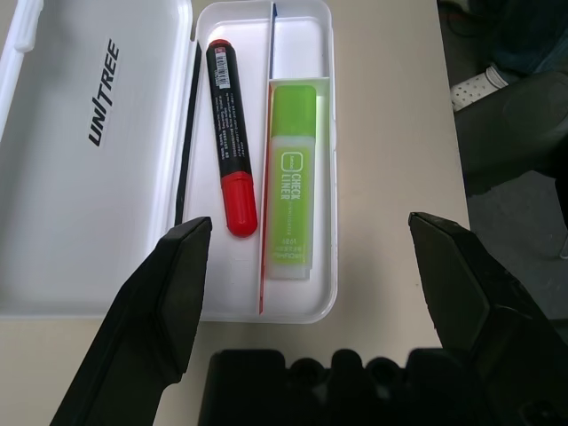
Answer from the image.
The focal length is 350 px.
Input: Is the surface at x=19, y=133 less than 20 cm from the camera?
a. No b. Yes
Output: b
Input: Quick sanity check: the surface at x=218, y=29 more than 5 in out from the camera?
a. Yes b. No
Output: a
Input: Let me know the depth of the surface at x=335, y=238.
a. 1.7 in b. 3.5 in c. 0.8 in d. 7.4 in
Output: d
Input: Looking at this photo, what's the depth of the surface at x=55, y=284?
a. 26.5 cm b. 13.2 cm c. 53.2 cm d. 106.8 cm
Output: b
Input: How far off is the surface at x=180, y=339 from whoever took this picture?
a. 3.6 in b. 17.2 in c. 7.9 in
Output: a
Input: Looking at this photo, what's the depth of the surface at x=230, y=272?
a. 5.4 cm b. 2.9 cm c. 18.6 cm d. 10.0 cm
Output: c
